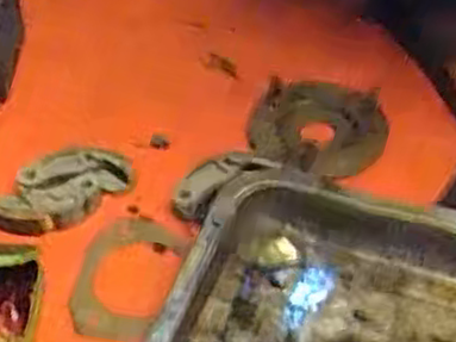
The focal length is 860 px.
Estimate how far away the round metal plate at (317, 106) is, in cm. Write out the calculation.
Edges: (245, 130), (388, 130)
Physical span ≈ 11.4 cm
Apparent span = 388 - 245 = 143 px
Depth = focal length · physical span / apparent span = 860 · 11.4 / 143 = 68.6 cm
